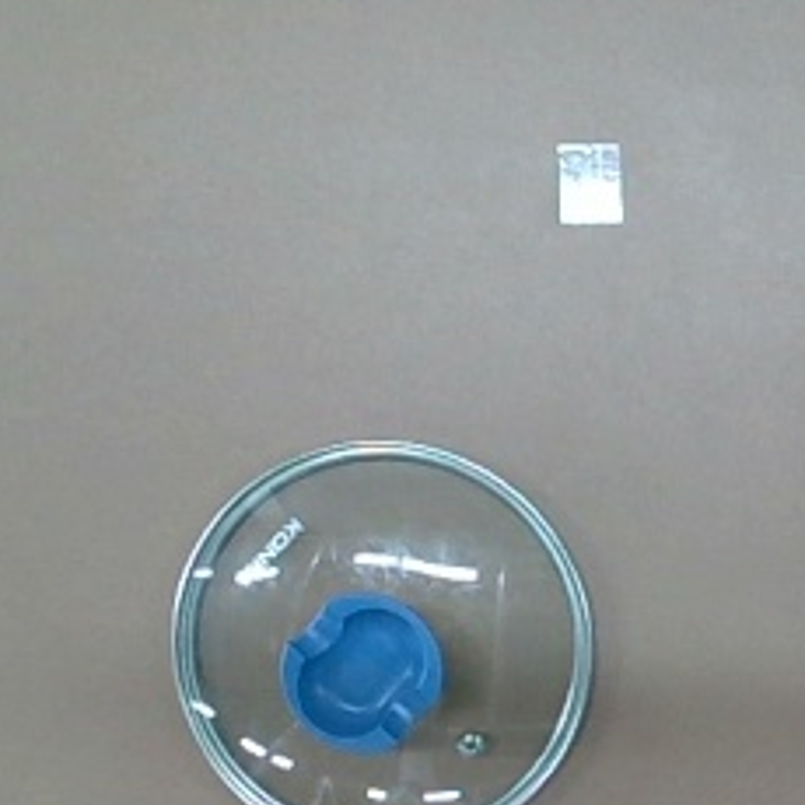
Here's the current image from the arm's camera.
How wide is the blue knob from the gripper's point of view? Reply in plain English.
Answer:
Approximately 2.4 inches.
